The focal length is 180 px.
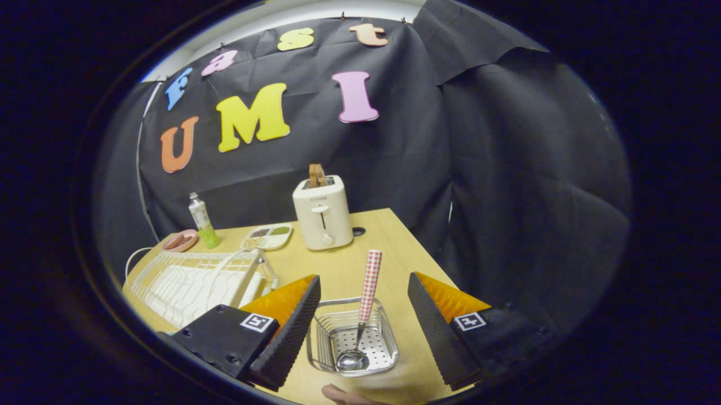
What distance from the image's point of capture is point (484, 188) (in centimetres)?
55.9

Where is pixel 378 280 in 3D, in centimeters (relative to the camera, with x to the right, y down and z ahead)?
(2.4, 15.1, 30.4)

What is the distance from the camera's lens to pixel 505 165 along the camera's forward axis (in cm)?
42.6

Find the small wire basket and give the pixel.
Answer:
[352, 337]

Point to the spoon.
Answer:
(363, 314)

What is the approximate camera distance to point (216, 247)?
1.442 feet

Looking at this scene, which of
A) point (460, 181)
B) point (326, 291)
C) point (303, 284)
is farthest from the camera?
point (460, 181)

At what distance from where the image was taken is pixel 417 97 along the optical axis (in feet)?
2.094

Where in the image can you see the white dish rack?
(197,281)

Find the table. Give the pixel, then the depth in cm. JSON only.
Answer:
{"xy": [394, 242], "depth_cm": 42.7}

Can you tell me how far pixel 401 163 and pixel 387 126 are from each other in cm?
19.2

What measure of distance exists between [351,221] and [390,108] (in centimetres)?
54.6

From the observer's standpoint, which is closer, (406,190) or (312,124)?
(312,124)

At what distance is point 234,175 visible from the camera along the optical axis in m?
0.600

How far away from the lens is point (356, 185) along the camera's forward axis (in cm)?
72.6

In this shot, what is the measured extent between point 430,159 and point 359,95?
44.0 centimetres

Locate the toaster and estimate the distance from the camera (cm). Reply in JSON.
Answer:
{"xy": [323, 217], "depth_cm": 38.8}

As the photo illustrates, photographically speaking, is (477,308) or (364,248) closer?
(477,308)

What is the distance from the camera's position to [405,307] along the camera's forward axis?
0.760 ft

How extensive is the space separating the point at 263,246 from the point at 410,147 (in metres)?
0.684

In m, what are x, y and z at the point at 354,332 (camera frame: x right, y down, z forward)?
(-0.015, 0.194, 0.188)

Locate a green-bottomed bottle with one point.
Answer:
[201, 228]

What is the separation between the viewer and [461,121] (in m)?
0.589
